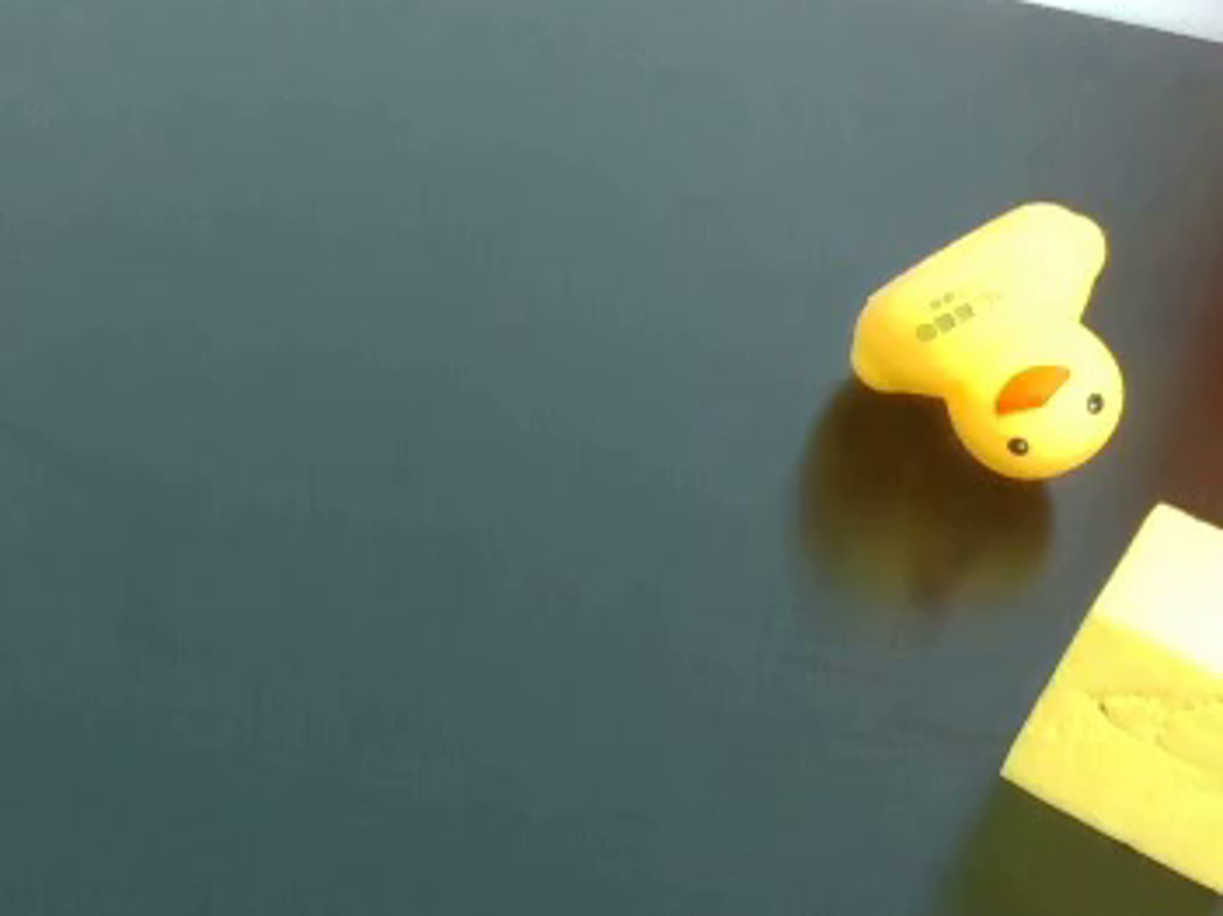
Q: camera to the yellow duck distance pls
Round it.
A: Relative to the camera, the yellow duck sits at a depth of 15 in.
